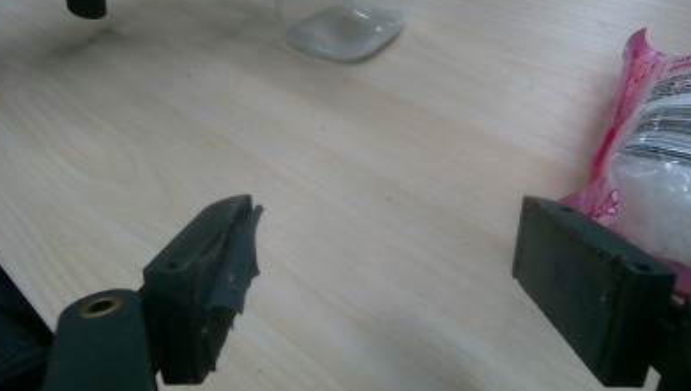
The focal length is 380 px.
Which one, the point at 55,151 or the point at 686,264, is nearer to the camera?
the point at 686,264

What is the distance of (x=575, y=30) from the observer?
24.7 cm

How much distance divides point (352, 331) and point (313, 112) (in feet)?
0.408

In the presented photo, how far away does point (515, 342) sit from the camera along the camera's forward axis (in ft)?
0.440

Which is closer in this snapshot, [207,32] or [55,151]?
[55,151]

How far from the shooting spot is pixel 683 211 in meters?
0.118

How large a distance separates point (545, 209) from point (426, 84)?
15.4cm

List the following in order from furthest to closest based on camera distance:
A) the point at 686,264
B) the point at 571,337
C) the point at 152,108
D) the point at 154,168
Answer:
the point at 152,108 > the point at 154,168 > the point at 686,264 > the point at 571,337

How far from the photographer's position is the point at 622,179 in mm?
129

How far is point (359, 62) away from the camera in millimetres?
242

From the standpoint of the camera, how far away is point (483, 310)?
0.142 metres

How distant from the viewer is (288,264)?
0.524 feet

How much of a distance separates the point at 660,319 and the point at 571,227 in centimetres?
2.1

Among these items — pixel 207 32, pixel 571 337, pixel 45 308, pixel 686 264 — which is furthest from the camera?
pixel 207 32

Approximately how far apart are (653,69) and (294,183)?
0.574 feet

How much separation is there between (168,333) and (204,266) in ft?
0.042

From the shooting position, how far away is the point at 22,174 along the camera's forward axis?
202 mm

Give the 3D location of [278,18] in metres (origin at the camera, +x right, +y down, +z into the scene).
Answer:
(-0.049, -0.129, 0.278)

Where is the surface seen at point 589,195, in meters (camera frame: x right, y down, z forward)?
(0.085, 0.000, 0.132)

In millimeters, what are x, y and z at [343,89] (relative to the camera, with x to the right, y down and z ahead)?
(-1, -63, 227)

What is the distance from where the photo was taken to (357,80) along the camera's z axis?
0.758 feet

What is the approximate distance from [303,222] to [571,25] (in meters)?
0.225
